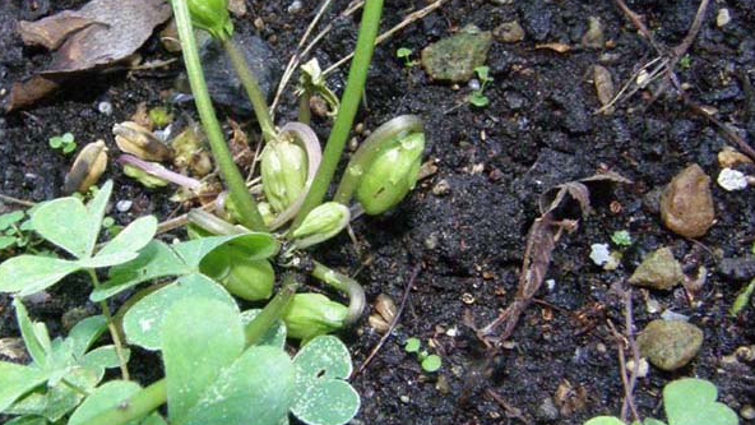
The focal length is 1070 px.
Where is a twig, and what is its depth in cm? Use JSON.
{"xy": [417, 15], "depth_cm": 14.2}
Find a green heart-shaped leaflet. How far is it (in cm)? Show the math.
Position in the image: (221, 372)
Endpoints: (167, 313), (272, 424)
Size in the image = sqrt((272 - 167)^2 + (424 - 313)^2) = 153 px
Real size: about 1.4 cm
Depth = focal length * real size / size in the image = 1070 * 1.4 / 153 = 9.8 cm
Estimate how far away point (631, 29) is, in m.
0.137
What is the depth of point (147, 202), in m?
0.138
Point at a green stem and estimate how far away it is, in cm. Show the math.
Position in the image: (250, 87)
Endpoints: (227, 36), (273, 138)
Size in the image = sqrt((273 - 227)^2 + (138 - 36)^2) = 112 px
Real size: about 1.4 cm
Depth = focal length * real size / size in the image = 1070 * 1.4 / 112 = 13.4 cm
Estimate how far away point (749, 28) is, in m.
0.134
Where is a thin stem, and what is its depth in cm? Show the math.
Position in the image: (112, 329)
Endpoints: (92, 269), (128, 380)
Size in the image = sqrt((128 - 92)^2 + (380 - 269)^2) = 117 px
Real size: about 1.3 cm
Depth = focal length * real size / size in the image = 1070 * 1.3 / 117 = 11.9 cm
